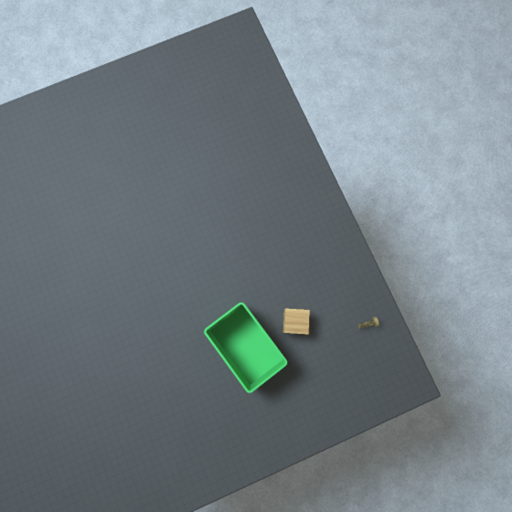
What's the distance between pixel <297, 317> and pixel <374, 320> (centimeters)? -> 12.0 centimetres.
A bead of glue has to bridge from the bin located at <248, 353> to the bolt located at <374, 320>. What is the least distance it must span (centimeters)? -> 12.2 centimetres.
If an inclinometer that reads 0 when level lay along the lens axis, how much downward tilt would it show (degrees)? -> 81°.
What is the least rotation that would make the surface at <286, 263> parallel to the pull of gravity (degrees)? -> 90°.
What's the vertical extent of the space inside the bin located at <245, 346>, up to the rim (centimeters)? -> 6.2 centimetres.
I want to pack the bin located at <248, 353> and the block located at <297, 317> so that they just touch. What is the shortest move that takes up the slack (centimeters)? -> 2.2 centimetres.
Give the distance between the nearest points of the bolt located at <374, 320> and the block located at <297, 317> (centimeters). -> 7.8 centimetres.
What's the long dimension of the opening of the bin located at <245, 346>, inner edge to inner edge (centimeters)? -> 10.1 centimetres.
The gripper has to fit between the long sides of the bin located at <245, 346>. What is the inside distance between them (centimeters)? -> 6.3 centimetres.
